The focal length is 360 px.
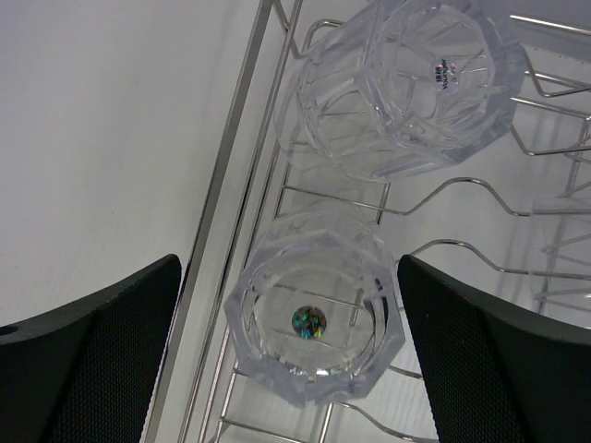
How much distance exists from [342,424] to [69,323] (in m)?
0.210

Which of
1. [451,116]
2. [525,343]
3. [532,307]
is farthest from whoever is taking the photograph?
[532,307]

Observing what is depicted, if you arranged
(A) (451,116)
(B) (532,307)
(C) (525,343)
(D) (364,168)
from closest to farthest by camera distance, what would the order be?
1. (C) (525,343)
2. (A) (451,116)
3. (D) (364,168)
4. (B) (532,307)

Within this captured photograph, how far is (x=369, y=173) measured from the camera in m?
0.156

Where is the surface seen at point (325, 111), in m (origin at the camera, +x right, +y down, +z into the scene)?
(0.012, -0.046, 0.148)

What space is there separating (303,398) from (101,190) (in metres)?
0.206

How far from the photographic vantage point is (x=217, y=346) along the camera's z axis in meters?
0.247

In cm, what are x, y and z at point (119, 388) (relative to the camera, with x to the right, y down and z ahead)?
(-4.9, 4.5, 9.9)

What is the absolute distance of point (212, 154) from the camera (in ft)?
0.823

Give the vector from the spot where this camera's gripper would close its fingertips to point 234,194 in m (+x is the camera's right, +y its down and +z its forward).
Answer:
(-0.039, -0.038, 0.100)

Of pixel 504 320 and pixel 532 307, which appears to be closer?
pixel 504 320

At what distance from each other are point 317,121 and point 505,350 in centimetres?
11.1

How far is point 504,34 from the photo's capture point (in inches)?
5.07

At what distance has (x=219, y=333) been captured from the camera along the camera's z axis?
0.811ft

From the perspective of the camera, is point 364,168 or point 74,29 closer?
point 364,168

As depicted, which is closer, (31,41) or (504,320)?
(504,320)

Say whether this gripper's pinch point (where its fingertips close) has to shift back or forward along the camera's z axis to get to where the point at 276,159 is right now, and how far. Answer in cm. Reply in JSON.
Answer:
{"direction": "forward", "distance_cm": 9.9}

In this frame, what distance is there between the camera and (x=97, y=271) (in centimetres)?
25.2

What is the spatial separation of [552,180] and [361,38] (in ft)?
0.635

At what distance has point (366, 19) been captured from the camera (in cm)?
12.4

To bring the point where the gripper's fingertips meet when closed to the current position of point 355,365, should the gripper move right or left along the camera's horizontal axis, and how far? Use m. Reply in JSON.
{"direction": "right", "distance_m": 0.025}

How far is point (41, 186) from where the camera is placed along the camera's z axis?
0.256m

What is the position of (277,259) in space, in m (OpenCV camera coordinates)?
(-0.007, 0.013, 0.135)

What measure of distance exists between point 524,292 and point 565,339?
200 millimetres

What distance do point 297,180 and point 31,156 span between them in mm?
191

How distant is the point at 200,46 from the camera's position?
25.4cm

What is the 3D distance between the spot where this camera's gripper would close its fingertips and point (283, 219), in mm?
97
